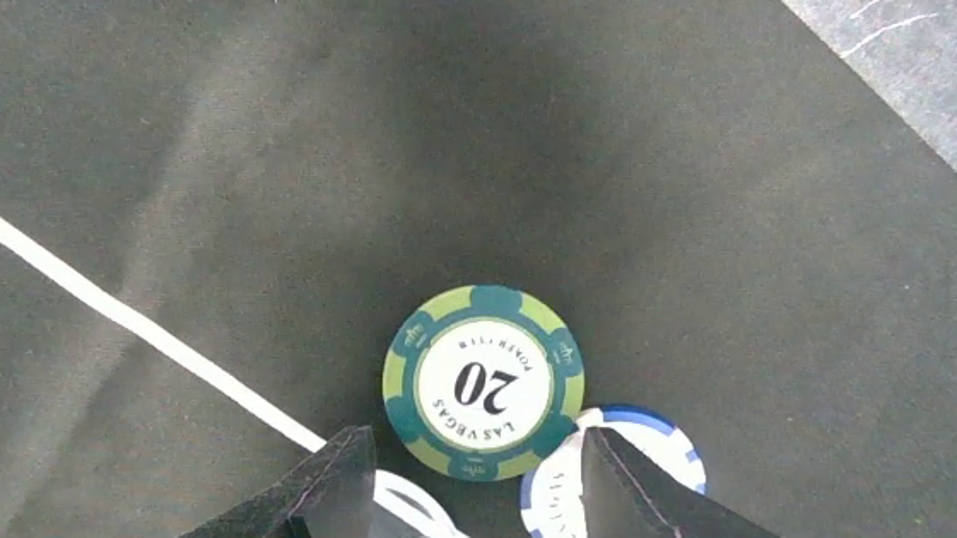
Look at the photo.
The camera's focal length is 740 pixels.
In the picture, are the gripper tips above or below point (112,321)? The gripper tips appear below point (112,321) in the picture.
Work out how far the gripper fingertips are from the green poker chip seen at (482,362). The fingertips are 1.6 cm from the green poker chip seen at (482,362).
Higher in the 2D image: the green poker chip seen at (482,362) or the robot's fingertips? The green poker chip seen at (482,362) is higher in the 2D image.
